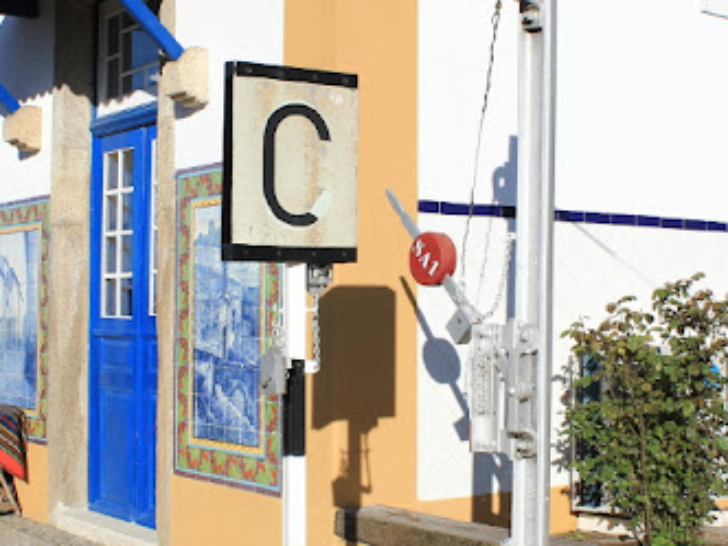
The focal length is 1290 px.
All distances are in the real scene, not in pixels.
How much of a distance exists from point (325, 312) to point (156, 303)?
1.88 meters

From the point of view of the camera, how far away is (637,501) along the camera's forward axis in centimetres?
614

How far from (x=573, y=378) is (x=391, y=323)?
1.30 meters

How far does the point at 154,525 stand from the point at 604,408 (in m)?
3.88

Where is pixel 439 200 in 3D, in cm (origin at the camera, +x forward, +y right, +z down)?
(697, 41, -39)

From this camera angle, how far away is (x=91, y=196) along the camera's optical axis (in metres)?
9.72

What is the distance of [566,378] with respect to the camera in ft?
24.5

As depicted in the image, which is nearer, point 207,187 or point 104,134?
point 207,187

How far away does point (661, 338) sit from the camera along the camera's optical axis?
21.1ft

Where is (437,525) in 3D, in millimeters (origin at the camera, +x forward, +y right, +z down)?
(6114, 348, 1194)

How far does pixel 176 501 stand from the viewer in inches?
315

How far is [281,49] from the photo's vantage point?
7.18 meters

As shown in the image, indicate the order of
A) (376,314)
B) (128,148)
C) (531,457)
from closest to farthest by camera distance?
(531,457), (376,314), (128,148)

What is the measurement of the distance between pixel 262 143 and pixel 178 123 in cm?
384

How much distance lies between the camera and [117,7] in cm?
958

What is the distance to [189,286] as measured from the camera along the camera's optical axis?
795cm

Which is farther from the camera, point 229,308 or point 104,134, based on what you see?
point 104,134

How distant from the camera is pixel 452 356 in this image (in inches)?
277

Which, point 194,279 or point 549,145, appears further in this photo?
point 194,279

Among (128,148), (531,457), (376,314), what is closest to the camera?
(531,457)

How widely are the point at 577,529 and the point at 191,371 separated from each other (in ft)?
8.18

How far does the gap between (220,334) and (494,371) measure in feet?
8.46

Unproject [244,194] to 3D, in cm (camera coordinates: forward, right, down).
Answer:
(436, -40, -27)
